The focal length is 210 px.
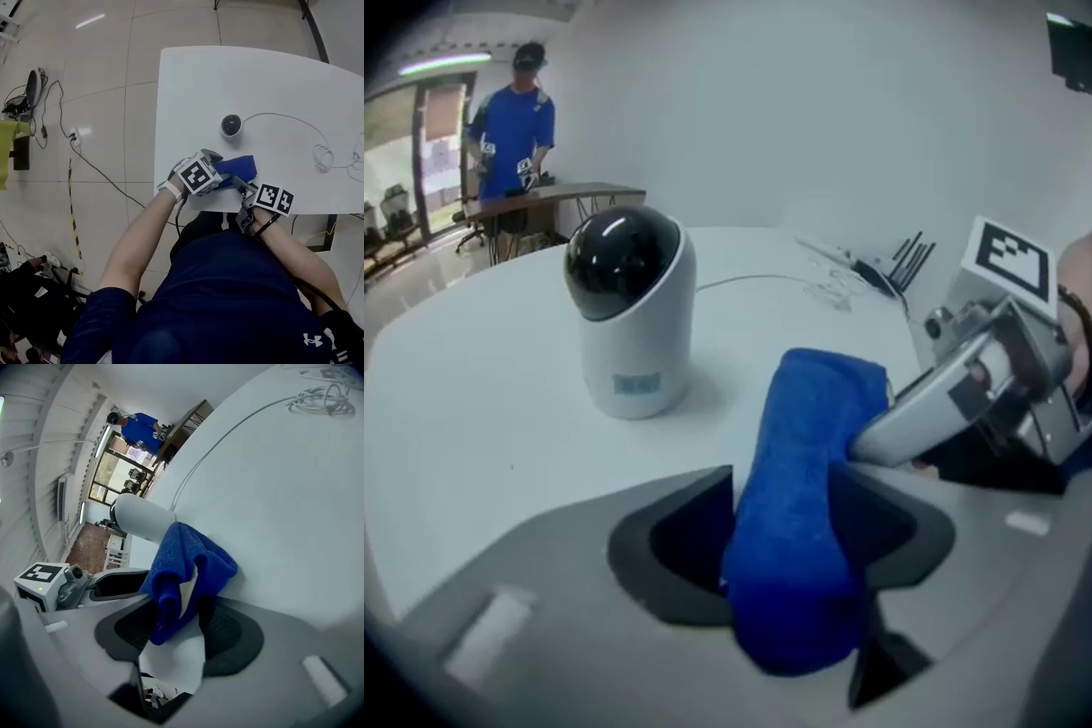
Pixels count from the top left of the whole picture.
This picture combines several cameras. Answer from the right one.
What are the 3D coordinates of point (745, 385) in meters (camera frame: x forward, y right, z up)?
(0.175, 0.014, -0.018)

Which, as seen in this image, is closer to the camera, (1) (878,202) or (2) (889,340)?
(2) (889,340)

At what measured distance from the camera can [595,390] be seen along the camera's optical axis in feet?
0.403

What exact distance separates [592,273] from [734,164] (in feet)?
3.808

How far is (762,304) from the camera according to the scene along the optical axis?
28.1 cm

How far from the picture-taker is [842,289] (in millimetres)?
424

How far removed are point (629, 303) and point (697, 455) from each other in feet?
0.309

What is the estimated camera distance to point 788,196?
767 millimetres

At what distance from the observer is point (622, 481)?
110 mm

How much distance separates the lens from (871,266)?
53.7 cm

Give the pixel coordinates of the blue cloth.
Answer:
(801, 511)

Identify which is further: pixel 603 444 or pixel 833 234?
pixel 833 234

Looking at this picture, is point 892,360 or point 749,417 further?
point 892,360

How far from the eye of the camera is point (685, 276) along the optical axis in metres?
0.094

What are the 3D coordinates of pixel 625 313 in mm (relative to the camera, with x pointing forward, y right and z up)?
(87, -43, 21)

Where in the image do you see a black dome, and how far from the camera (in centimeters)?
[622, 262], 7.9 centimeters

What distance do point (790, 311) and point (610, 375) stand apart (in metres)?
0.241

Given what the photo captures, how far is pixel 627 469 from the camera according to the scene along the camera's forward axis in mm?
115
